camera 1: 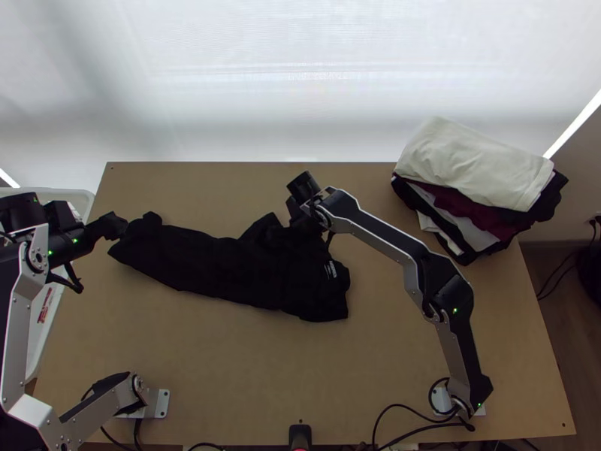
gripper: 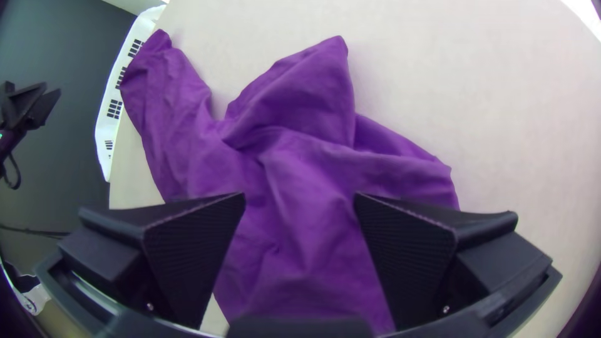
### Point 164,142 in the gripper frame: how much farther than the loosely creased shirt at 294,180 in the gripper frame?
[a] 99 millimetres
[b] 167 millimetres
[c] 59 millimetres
[a] 99 millimetres

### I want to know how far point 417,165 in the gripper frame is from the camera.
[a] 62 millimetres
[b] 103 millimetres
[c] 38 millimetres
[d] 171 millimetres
[b] 103 millimetres

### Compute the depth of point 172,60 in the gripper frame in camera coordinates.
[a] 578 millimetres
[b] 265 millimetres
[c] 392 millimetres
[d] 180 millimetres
[b] 265 millimetres

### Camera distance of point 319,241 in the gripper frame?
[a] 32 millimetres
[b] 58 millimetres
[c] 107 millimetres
[c] 107 millimetres

